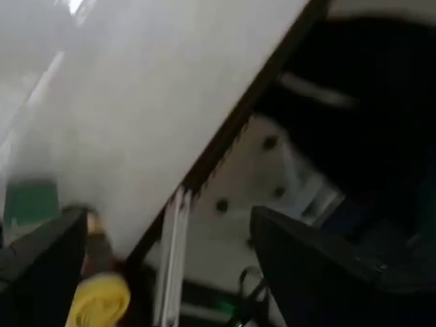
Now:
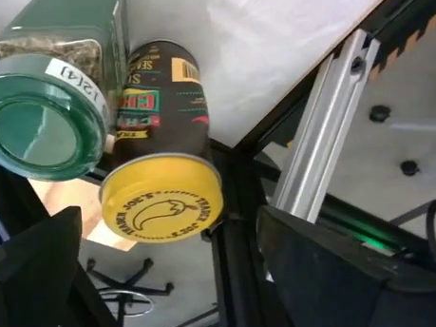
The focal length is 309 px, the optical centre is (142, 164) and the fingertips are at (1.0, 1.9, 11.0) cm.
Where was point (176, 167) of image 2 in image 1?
[104, 282]
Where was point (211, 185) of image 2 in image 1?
[121, 287]
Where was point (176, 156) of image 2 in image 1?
[101, 274]
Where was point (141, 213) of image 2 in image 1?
[87, 314]
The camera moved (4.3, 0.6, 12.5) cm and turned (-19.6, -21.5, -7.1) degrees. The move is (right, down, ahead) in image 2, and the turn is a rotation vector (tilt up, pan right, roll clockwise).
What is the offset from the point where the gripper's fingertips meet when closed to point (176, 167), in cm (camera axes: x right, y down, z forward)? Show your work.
In image 1: (104, 282)
Lens distortion: small
With the camera's turn undone = (104, 282) rotated by (19.6, 21.5, 7.1) degrees = (214, 173)
Shift in x = 214 - 176 = 38 px
Pixels from centre = 214 - 142 = 72 px
Depth = (focal length · move right - pixels from centre · move ahead) / shift = (309 · 4.3 - 72 · 12.5) / 38 = (1328.7 - 900) / 38 = 428.7 / 38 = 11.3 cm
Right of the camera = (x - centre x) · depth / focal length = (176 - 142) · 11.3 / 309 = 1.2 cm
Down from the camera = (y - centre y) · depth / focal length = (167 - 164) · 11.3 / 309 = 0.1 cm
Offset = (right, down, depth) - fingertips = (1.2, 0.1, 11.3) - (1.0, 1.9, 11.0) = (0.2, -1.8, 0.3) cm
Would the fingertips close on that exact spot? maybe
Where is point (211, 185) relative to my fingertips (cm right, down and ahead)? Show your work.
In image 1: (121, 287)
Lens distortion: small
With the camera's turn undone = (121, 287) rotated by (19.6, 21.5, 7.1) degrees = (230, 181)
Shift in x = 230 - 211 = 19 px
Pixels from centre = 230 - 142 = 88 px
Depth = (focal length · move right - pixels from centre · move ahead) / shift = (309 · 4.3 - 88 · 12.5) / 19 = (1328.7 - 1100) / 19 = 228.7 / 19 = 12.0 cm
Right of the camera = (x - centre x) · depth / focal length = (211 - 142) · 12.0 / 309 = 2.7 cm
Down from the camera = (y - centre y) · depth / focal length = (185 - 164) · 12.0 / 309 = 0.8 cm
Offset = (right, down, depth) - fingertips = (2.7, 0.8, 12.0) - (1.0, 1.9, 11.0) = (1.7, -1.1, 1.0) cm
Would the fingertips close on that exact spot? maybe
